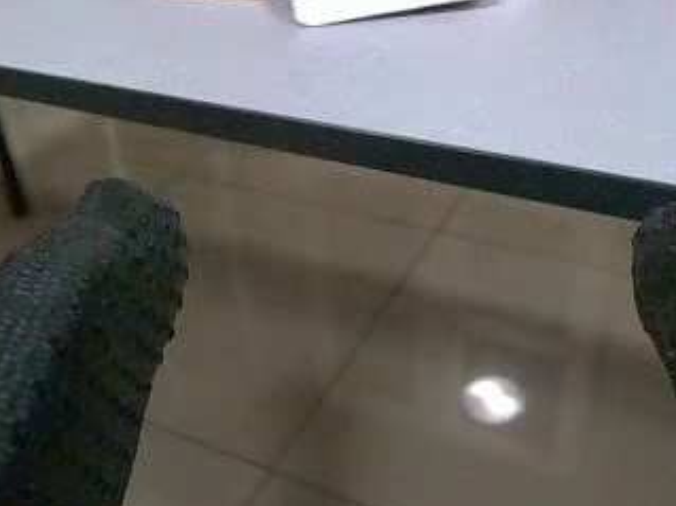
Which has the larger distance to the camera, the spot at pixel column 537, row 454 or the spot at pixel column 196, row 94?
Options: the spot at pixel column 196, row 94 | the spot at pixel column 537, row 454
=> the spot at pixel column 537, row 454
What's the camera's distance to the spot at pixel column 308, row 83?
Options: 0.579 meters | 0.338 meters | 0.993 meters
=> 0.338 meters
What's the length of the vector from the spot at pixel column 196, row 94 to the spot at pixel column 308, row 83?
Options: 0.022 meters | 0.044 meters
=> 0.044 meters
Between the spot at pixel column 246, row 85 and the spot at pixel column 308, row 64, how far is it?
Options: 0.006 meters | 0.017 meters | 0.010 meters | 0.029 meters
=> 0.029 meters
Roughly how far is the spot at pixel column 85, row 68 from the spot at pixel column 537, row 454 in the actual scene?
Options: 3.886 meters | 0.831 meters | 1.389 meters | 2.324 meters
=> 0.831 meters
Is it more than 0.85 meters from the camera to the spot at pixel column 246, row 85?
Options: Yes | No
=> No
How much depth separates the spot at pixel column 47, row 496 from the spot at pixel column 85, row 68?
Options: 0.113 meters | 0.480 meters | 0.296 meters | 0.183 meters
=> 0.296 meters
